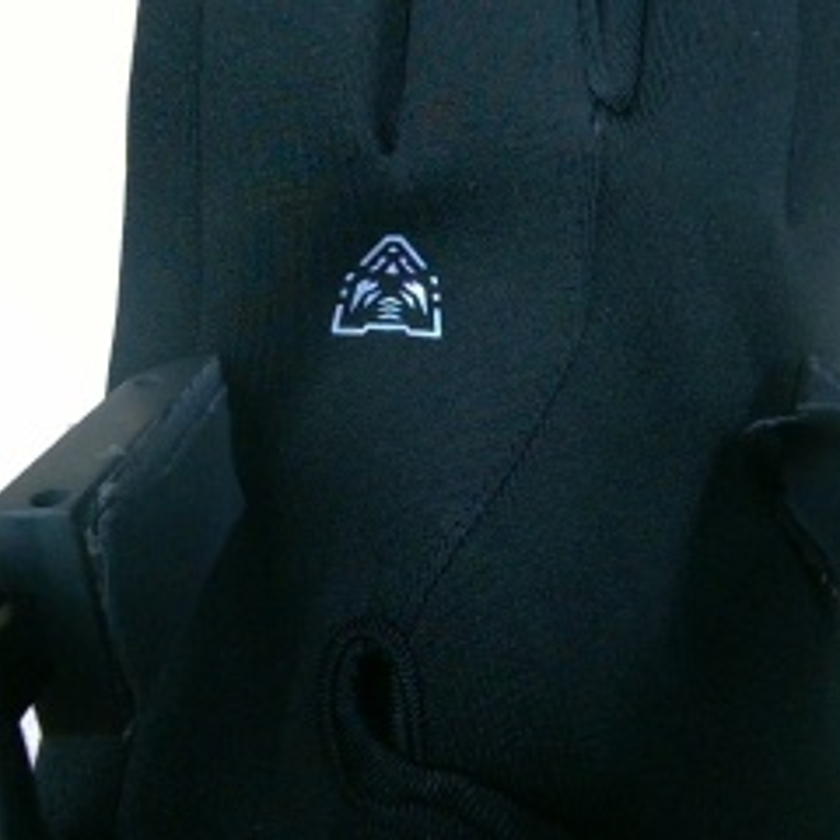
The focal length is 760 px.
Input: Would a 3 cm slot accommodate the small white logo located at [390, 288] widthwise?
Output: Yes
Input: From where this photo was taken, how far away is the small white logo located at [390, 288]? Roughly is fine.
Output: 10 cm or so.
